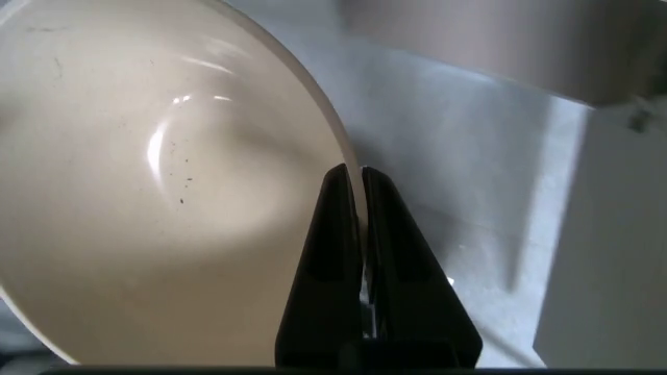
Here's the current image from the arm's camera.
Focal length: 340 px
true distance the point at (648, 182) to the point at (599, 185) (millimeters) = 79
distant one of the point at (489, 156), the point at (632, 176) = point at (489, 156)
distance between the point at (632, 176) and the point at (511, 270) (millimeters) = 305
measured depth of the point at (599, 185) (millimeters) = 445
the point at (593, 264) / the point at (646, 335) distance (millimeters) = 111
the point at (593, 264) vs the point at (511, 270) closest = point at (593, 264)
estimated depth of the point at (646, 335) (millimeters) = 336
